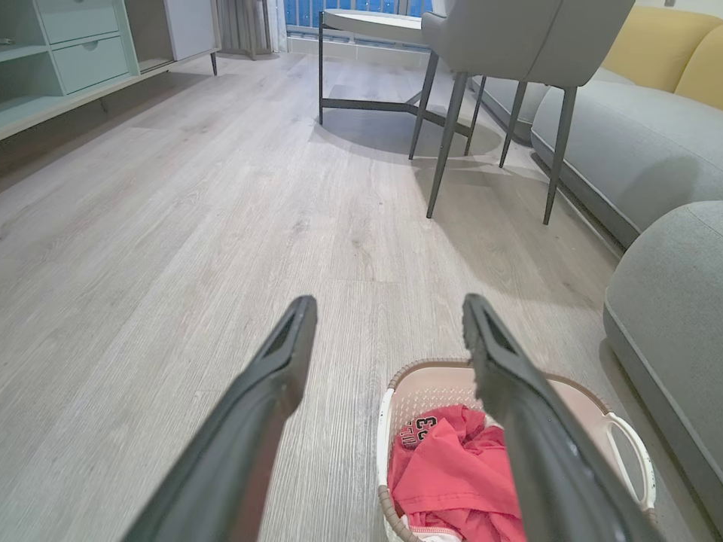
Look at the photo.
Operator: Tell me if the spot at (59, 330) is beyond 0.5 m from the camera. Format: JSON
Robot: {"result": true}
